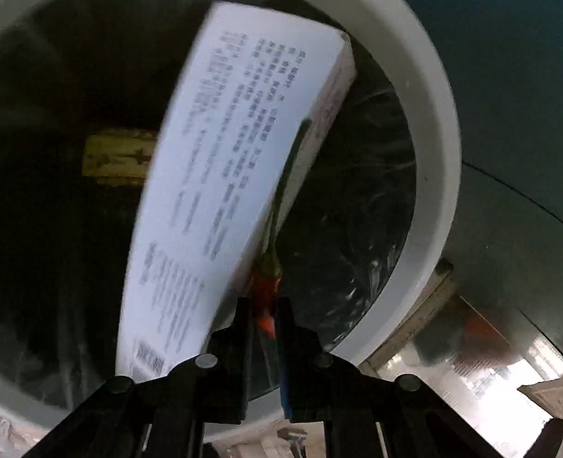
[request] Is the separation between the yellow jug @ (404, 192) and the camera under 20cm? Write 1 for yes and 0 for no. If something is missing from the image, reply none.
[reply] none
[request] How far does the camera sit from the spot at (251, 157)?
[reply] 9.3cm.
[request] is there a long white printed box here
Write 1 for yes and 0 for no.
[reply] 1
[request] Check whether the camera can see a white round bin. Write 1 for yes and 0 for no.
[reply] 1
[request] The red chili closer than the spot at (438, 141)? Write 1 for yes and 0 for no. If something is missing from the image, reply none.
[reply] 0
